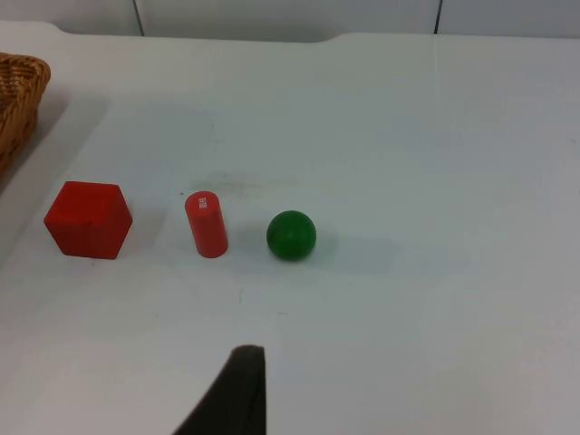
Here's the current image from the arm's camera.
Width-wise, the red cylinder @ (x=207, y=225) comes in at 2.8 cm.
